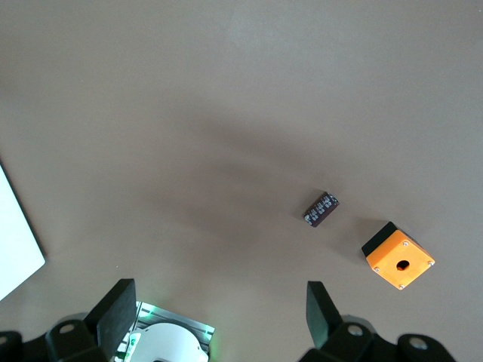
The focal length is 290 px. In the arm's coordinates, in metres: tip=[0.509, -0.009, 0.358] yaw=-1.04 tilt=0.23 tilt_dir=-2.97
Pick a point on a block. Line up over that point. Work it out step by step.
Block: pixel (395, 256)
Spot straight below the gripper: (251, 149)
Offset right in the picture ≈ 0.241 m
Offset up in the picture ≈ -0.165 m
Picture right, in the arm's axes = (cos(yaw), sin(yaw)) = (cos(-1.04), sin(-1.04)) = (0.506, -0.862)
Picture up, in the arm's axes = (-sin(yaw), cos(yaw)) = (0.862, 0.506)
Move = offset right × picture right + offset up × picture up = 0.241 × (0.506, -0.862) + (-0.165) × (0.862, 0.506) = (-0.020, -0.291) m
New position = tip + move = (0.509, -0.009) + (-0.020, -0.291) = (0.489, -0.300) m
Distance to move = √((-0.020)² + (-0.291)²) = 0.292 m
Lined up to begin with (within 0.02 m)? 0.292 ≥ 0.02, so no
